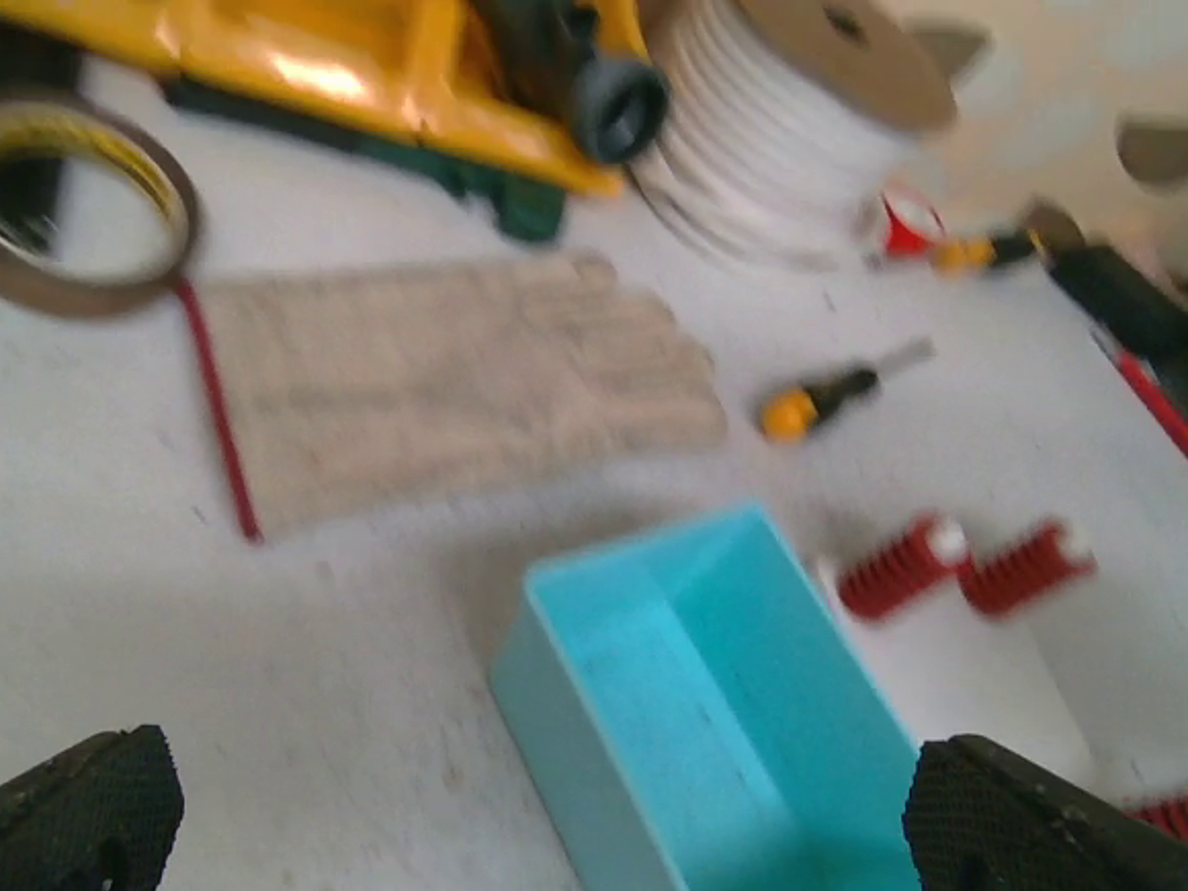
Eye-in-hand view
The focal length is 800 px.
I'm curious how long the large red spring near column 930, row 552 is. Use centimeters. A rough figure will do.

6

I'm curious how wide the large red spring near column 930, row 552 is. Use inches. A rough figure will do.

1

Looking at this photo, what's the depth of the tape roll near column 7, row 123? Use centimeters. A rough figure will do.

32

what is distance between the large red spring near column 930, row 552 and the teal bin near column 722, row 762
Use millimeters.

125

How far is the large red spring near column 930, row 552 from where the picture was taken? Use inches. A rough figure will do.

13

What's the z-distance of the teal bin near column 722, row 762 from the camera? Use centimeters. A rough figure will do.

32

